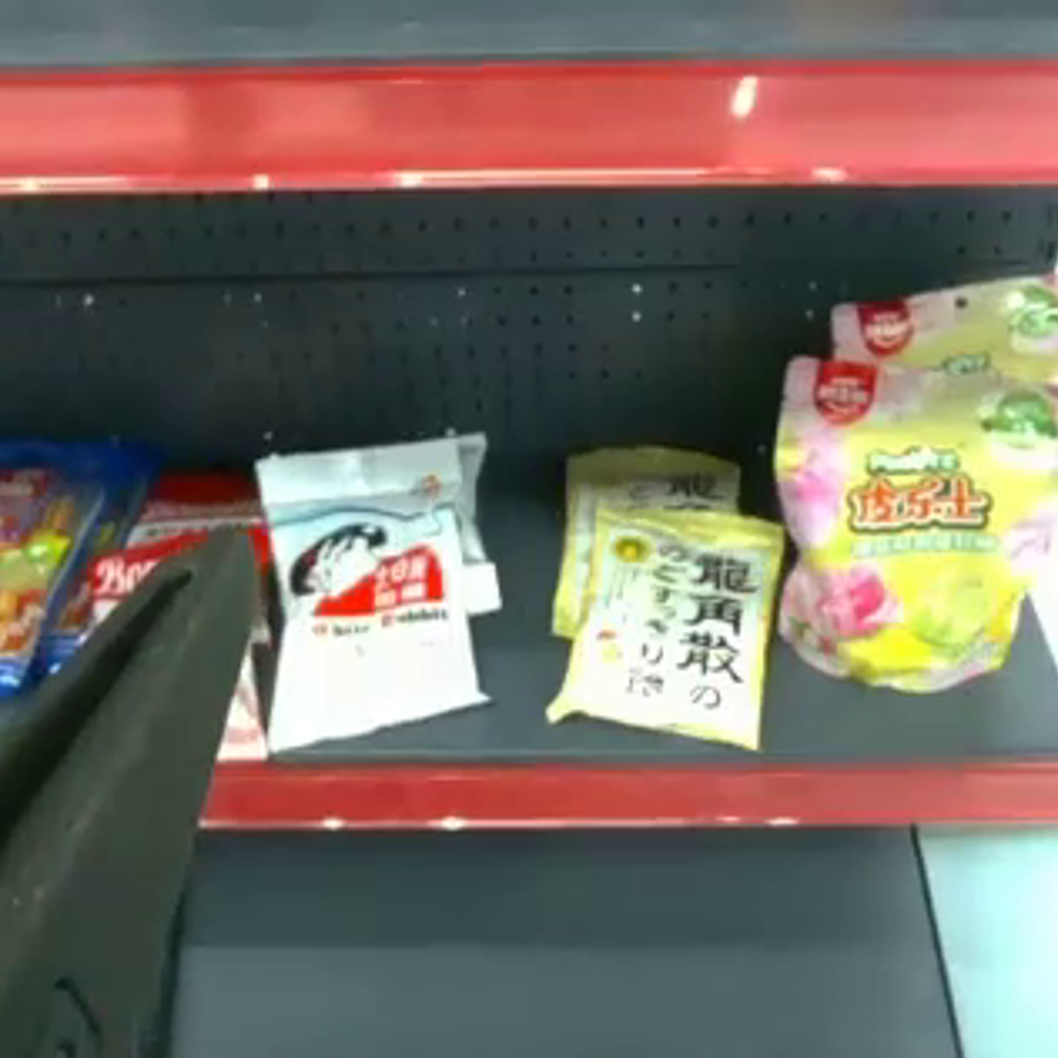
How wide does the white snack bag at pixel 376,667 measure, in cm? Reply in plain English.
To fit around the white snack bag at pixel 376,667, the fingers should spread 12.6 centimeters.
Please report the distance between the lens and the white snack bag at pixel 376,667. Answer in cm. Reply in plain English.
The distance from the camera to the white snack bag at pixel 376,667 is 71.9 centimeters.
